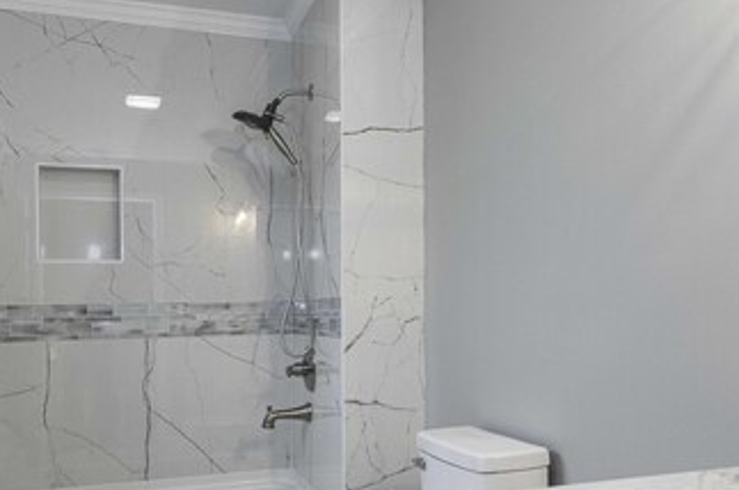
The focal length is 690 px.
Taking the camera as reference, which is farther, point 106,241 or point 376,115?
point 106,241

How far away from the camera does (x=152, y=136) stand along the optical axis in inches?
125

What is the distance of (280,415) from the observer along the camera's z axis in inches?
109

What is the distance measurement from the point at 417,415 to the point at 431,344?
268 mm

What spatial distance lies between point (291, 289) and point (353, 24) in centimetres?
121

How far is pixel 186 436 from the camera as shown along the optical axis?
306 cm

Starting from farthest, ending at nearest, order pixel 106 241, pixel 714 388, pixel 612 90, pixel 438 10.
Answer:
pixel 106 241 > pixel 438 10 > pixel 612 90 > pixel 714 388

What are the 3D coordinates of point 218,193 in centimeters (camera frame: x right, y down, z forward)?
(-70, -23, 324)

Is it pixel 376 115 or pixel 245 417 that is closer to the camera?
pixel 376 115

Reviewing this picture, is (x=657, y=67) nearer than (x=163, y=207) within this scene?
Yes

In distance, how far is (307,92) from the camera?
2.99 metres

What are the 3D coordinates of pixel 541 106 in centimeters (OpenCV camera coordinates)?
(46, -36, 189)

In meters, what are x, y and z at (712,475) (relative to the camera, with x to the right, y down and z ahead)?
(0.55, 0.37, 1.06)

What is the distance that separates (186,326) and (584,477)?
6.66ft

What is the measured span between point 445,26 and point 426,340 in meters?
1.10

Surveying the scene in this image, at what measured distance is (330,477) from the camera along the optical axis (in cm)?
257

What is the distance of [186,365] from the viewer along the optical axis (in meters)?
3.10

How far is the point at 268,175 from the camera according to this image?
10.9 ft

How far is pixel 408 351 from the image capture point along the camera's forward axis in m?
2.50

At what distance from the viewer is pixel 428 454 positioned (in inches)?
75.7

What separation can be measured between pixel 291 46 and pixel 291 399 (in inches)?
65.4

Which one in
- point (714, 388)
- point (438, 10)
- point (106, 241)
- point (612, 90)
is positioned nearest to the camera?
point (714, 388)

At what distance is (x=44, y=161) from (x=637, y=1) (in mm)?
2452
